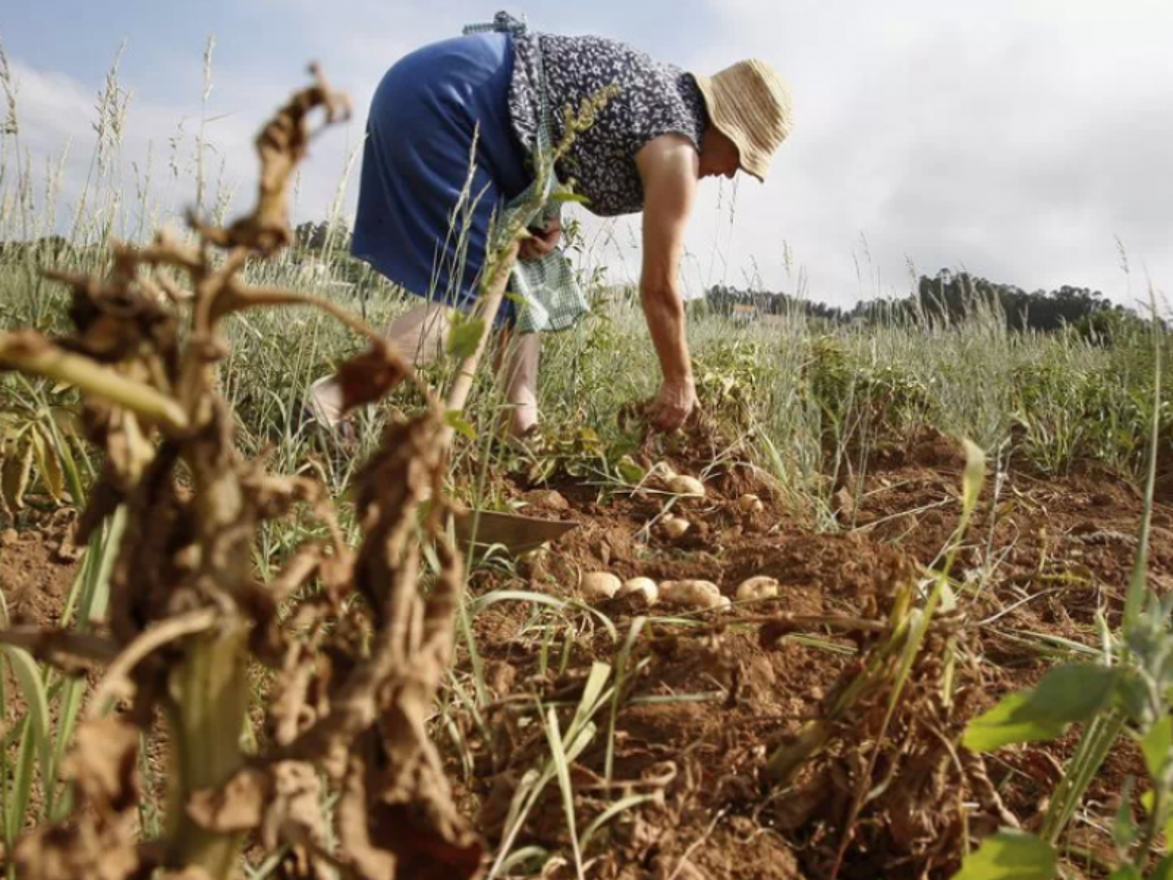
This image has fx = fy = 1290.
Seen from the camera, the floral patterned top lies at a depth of 2.81m.
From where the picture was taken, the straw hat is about 2.98m away.
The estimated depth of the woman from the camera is 2.92m.
